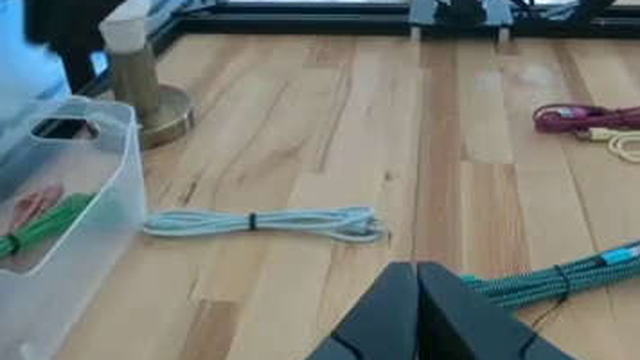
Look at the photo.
Prompt: What distance is the spot at [423, 213] from the camera at? Round it. Answer in a sentence.
Response: From the viewpoint of this photo, the spot at [423, 213] is 42 centimetres away.

Prompt: how far away is the spot at [313, 319] from the camera in this shot
Round it. Answer in a sentence.
Response: The distance between the camera and the spot at [313, 319] comes out to 35 centimetres.

Prompt: How far from the camera would you say the spot at [608, 17] is? Round it. Answer in a sentence.
Response: The distance between the camera and the spot at [608, 17] comes out to 69 centimetres.

